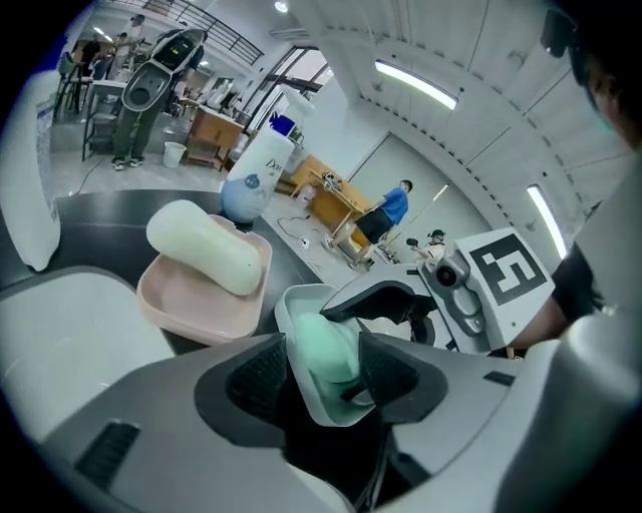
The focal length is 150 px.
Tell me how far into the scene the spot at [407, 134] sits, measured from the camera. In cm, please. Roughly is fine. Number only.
247

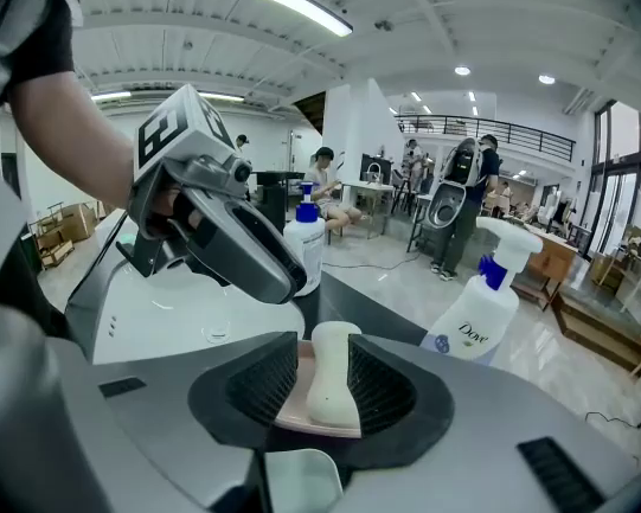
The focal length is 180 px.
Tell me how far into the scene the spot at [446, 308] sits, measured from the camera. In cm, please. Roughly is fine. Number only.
135

